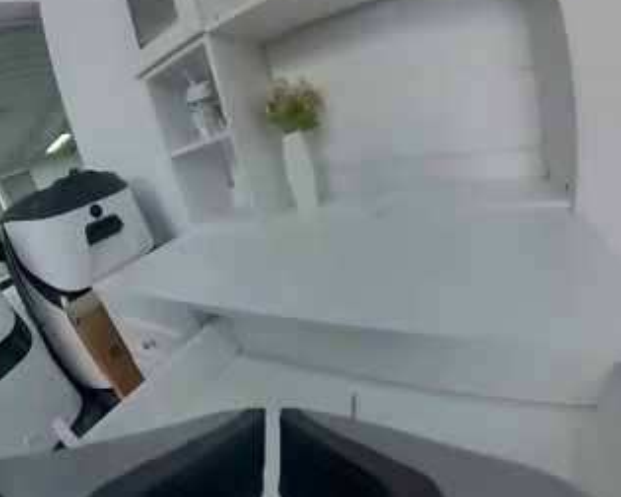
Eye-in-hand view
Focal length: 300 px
(1) does point (x=233, y=56) exceed 30 cm in distance from the camera
True or false?
Solution: true
(2) Is point (x=83, y=119) at less than 230 cm from the camera? True or false?
Solution: true
(3) which of point (x=213, y=342) and point (x=66, y=44) does the camera see from farther away
Solution: point (x=66, y=44)
(4) What's the distance to point (x=288, y=281) from the camera position in cm? No need to be exact.
Solution: around 46 cm
(5) Estimate the camera's range to point (x=68, y=233). Answer in cm. No need to be exact.
Solution: around 85 cm
